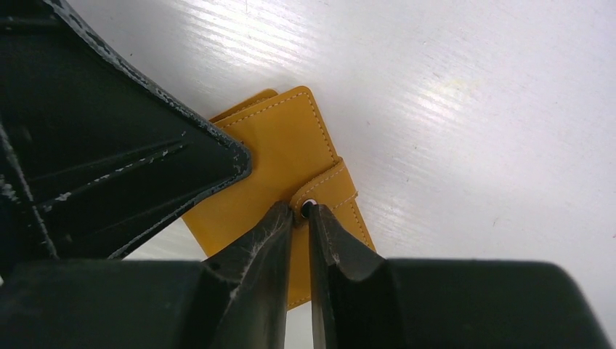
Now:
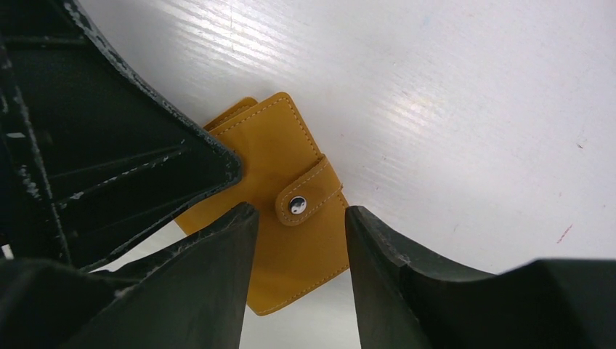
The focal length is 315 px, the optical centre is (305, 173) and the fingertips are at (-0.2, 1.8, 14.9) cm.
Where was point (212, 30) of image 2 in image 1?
[227, 16]
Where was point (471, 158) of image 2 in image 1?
[512, 144]
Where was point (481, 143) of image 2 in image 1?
[523, 128]
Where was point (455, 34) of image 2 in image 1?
[493, 6]
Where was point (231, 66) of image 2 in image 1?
[248, 54]
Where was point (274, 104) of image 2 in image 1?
[292, 97]
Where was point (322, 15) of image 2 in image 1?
out of view
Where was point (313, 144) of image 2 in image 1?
[330, 145]
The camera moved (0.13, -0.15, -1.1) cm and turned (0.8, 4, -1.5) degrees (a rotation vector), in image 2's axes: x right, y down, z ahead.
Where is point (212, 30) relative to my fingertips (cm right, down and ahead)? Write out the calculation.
Match in image 1: (227, 16)
Lens distortion: small
With the camera's turn undone = (227, 16) rotated by (-0.8, -4, 1.5) degrees = (208, 16)
Parallax in y = 16 - 30 = -14 px
Pixels from centre = 16 - 173 = -157 px
Depth = (focal length · move down - pixels from centre · move ahead) / parallax = (315 · (-0.15) - (-157) · (-1.1)) / (-14) = (-47.25 - 172.7) / (-14) = -219.95 / (-14) = 15.7 cm
Right of the camera = (x - centre x) · depth / focal length = (212 - 305) · 15.7 / 315 = -4.6 cm
Down from the camera = (y - centre y) · depth / focal length = (30 - 173) · 15.7 / 315 = -7.1 cm
Offset = (right, down, depth) - fingertips = (-4.6, -7.1, 15.7) - (-0.2, 1.8, 14.9) = (-4.4, -8.9, 0.8) cm
Would the fingertips close on that exact spot? no
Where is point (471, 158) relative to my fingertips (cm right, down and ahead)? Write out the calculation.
Match in image 1: (512, 144)
Lens distortion: small, but the shift is too small to rely on once the turn is undone
Depth by eye ≈ 20.0 cm
Right of the camera = (x - centre x) · depth / focal length = (471 - 305) · 20.0 / 315 = 10.5 cm
Down from the camera = (y - centre y) · depth / focal length = (158 - 173) · 20.0 / 315 = -1.0 cm
Offset = (right, down, depth) - fingertips = (10.5, -1.0, 20.0) - (-0.2, 1.8, 14.9) = (10.7, -2.8, 5.1) cm
Would the fingertips close on that exact spot? no
